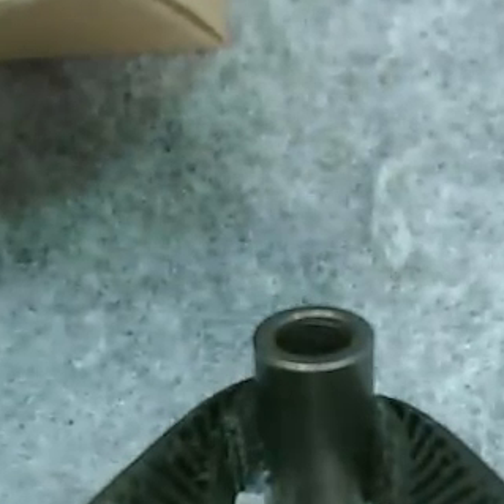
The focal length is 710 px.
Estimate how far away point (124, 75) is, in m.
0.144
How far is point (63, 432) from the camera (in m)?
0.154
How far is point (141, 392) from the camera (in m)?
0.151
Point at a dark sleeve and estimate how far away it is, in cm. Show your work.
Pixel: (313, 438)
Edges: (257, 432), (379, 417)
Span in the image = √((379 - 257)² + (432 - 417)²) = 123 px
Real span ≈ 2.0 cm
Depth = focal length · real span / span in the image = 710 · 2.0 / 123 = 11.5 cm
